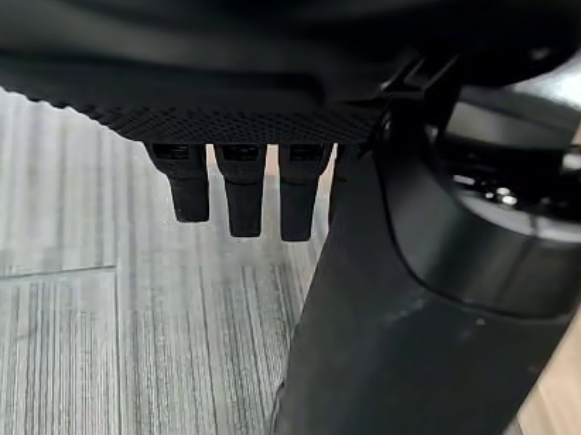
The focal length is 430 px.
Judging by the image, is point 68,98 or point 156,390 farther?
point 156,390

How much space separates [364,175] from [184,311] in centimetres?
50.4

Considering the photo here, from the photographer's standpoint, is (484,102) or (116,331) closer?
(484,102)

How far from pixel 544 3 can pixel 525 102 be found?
0.012 meters

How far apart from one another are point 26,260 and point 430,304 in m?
0.594

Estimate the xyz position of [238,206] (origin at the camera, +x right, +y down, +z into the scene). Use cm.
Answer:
(-2.1, -0.4, 16.6)

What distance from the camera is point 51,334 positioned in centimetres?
50.1

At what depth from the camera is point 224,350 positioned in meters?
0.518

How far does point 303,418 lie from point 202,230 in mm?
512

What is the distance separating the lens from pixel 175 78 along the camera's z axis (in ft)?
0.201

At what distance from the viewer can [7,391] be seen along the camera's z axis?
471 millimetres

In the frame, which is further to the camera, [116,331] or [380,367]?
[116,331]

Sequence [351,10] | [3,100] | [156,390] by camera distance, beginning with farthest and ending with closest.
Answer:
[3,100] → [156,390] → [351,10]

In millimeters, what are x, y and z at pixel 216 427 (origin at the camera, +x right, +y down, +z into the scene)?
(-84, 237, 484)

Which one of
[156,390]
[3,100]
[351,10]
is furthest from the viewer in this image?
[3,100]

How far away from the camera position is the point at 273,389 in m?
0.509

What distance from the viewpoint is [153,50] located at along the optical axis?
0.183 feet

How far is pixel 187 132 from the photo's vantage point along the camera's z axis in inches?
3.25

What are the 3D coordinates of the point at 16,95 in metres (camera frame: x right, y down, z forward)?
(-0.413, -0.184, 0.631)

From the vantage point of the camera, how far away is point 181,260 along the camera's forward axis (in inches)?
21.91

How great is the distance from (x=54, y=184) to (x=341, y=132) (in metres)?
0.605

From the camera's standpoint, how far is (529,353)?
5.7cm

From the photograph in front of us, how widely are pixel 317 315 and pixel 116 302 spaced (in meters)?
0.508
